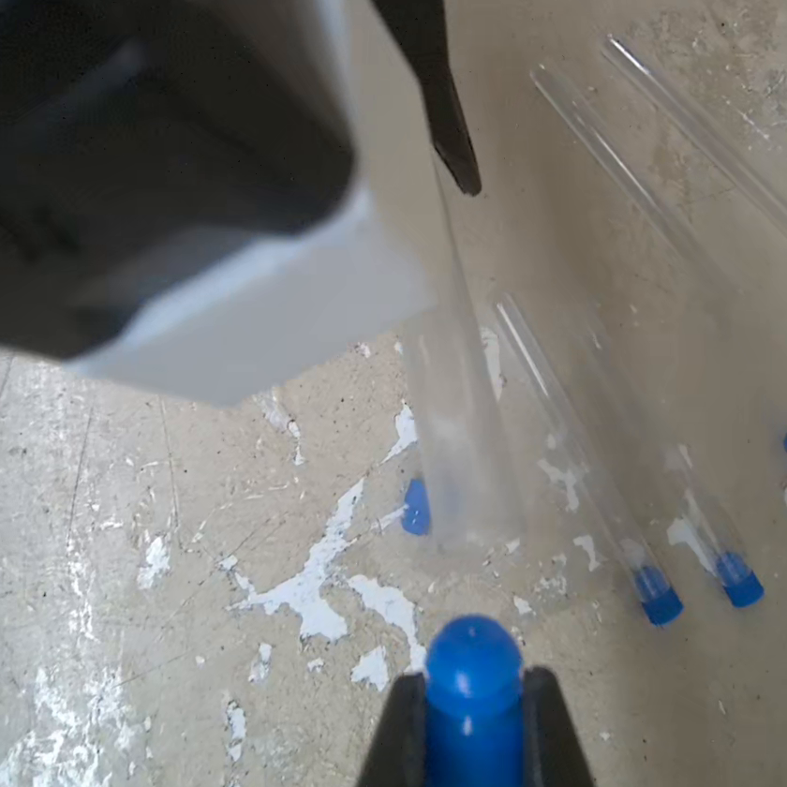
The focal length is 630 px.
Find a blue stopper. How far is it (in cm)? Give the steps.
Pixel: (476, 659)
Endpoints: (427, 719), (521, 719)
Apparent span = 521 - 427 = 94 px
Physical span ≈ 1.3 cm
Distance from the camera = focal length · physical span / apparent span = 630 · 1.3 / 94 = 8.7 cm
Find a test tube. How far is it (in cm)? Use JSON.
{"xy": [613, 523], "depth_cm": 29.9}
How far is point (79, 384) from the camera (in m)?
0.261
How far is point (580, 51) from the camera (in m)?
0.341
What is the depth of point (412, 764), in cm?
7.5
